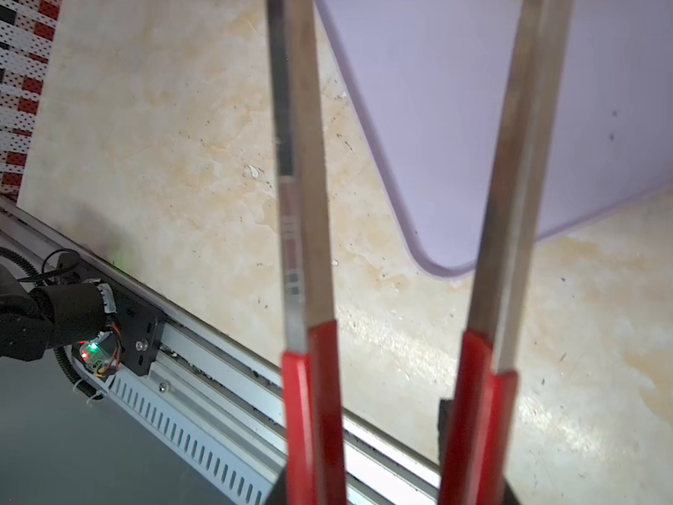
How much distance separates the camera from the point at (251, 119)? The camera sees the point at (251, 119) at a depth of 15.2 in.
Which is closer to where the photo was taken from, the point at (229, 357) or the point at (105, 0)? Of the point at (229, 357) and the point at (105, 0), the camera is closer to the point at (229, 357).
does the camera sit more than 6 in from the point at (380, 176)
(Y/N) Y
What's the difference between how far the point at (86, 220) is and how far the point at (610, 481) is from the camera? Subtracting the depth of the point at (610, 481) from that of the point at (86, 220) gives 11.5 in.
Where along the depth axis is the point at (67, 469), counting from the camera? The distance from the camera to the point at (67, 469) is 21.1 in.
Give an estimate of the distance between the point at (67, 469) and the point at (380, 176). As the crow flies, the point at (67, 469) to the point at (380, 176) is 20.8 in.
